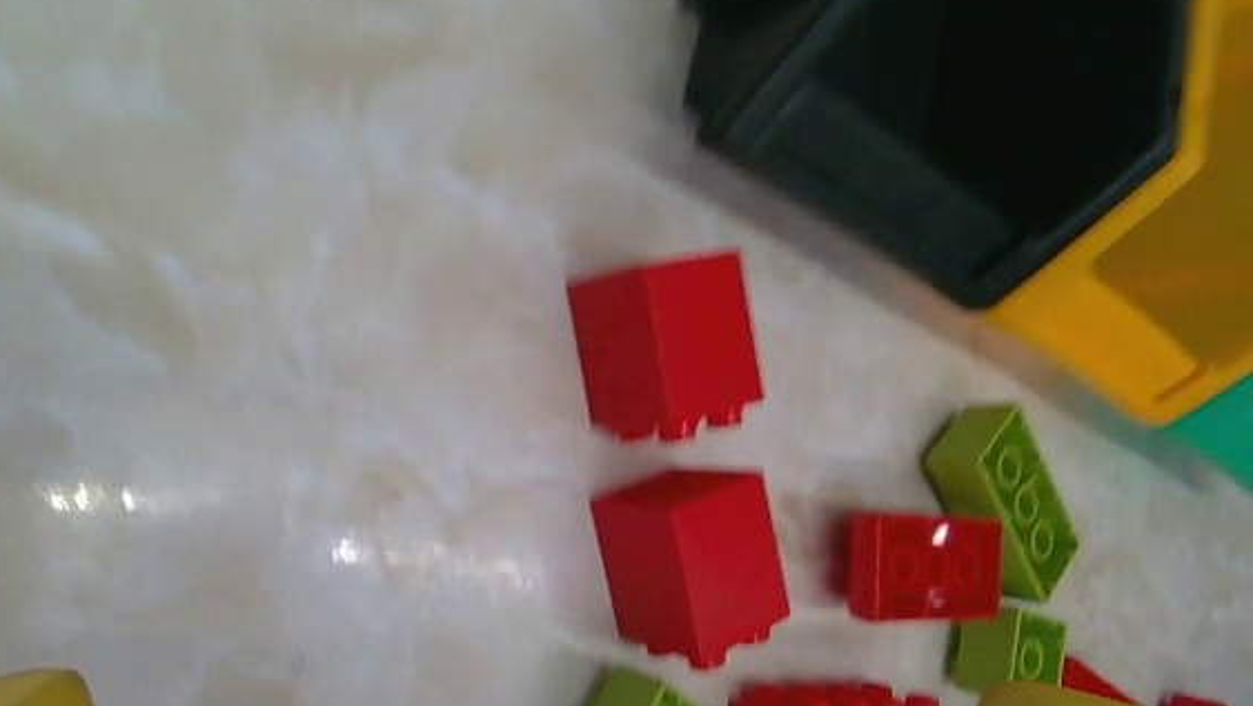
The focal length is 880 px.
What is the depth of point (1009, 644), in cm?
28.8
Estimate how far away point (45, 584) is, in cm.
16.1
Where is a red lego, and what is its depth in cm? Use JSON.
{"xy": [662, 328], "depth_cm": 20.1}
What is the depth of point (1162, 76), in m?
0.238
